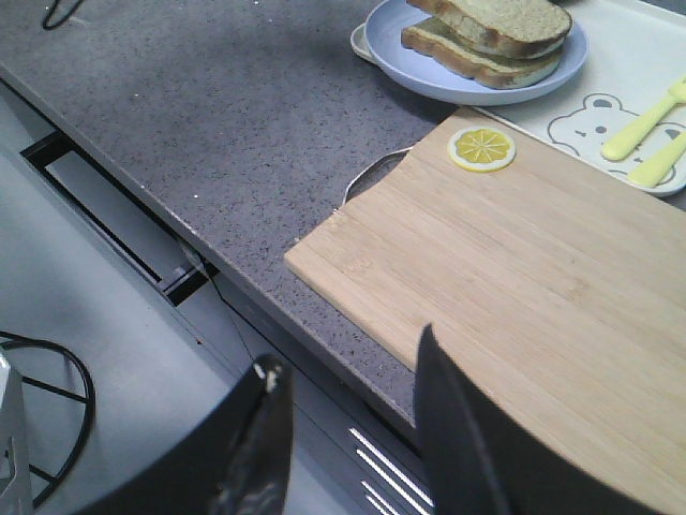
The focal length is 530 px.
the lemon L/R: right
